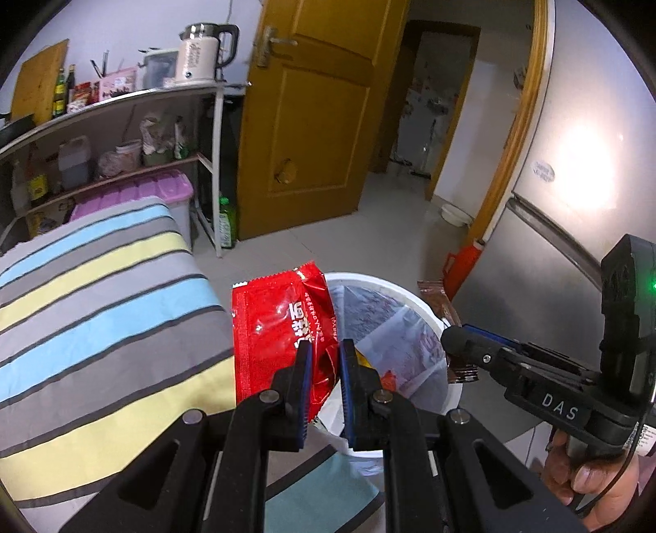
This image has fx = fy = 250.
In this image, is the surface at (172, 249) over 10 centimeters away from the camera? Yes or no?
yes

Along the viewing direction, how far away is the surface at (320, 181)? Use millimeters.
The depth is 1250 millimeters.

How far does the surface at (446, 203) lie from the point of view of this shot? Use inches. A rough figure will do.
It's about 80 inches away.

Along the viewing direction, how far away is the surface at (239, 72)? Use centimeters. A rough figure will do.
About 88 centimeters from the camera.

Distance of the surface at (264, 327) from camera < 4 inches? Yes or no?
no

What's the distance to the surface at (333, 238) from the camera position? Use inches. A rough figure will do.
Its depth is about 53 inches.

